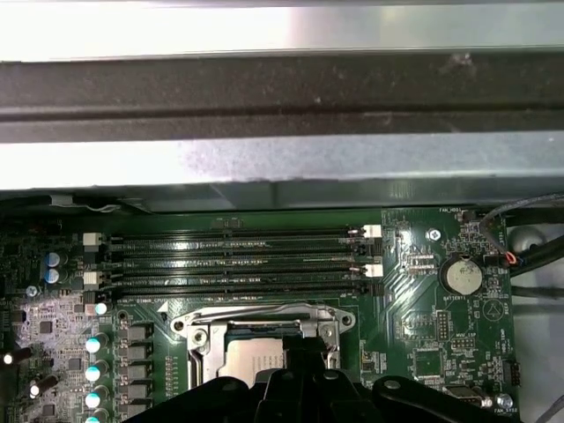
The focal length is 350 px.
[request] the depth at the point at 77,389? Report lengths in cm.
[reply] Somewhere near 19.2 cm.
[request] Which is farther out, the point at 95,204 or the point at 452,215?
[reply] It's the point at 452,215.
[request] Give me the direct distance from the point at 77,389 to the point at 95,204. Report lengths in cm.
[reply] Close to 10.6 cm.
[request] How far off is the point at 440,241 from whoever took this picture? Report lengths in cm.
[reply] Somewhere near 20.0 cm.
[request] How far from the camera would you say the point at 60,109 is? Report lengths in cm.
[reply] I'd estimate 5.0 cm.
[request] the depth at the point at 151,284? Report lengths in cm.
[reply] The camera is 19.5 cm from the point at 151,284.
